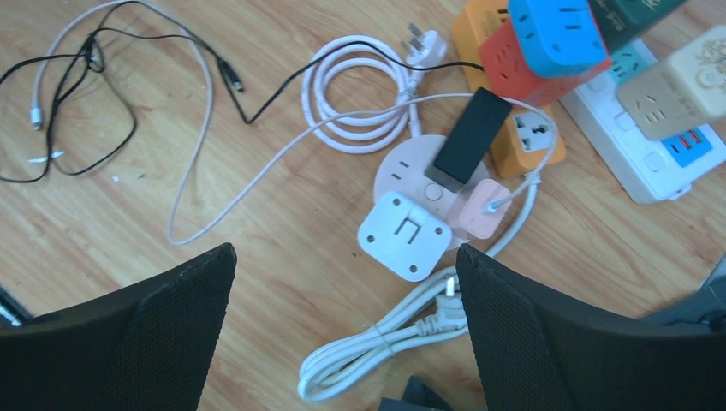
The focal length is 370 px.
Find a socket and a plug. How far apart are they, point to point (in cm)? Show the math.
Socket: at (657, 171), depth ≈ 30.9 cm
Plug: at (427, 46), depth ≈ 32.6 cm
Difference in the image plane ≈ 22.2 cm
Depth difference = 32.6 - 30.9 = 1.7 cm
Total distance = sqrt(difference in the image plane^2 + depth difference^2) = sqrt(22.2^2 + 1.7^2) = 22.3 cm
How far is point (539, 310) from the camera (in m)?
0.080
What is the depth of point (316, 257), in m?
0.332
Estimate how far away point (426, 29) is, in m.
0.361
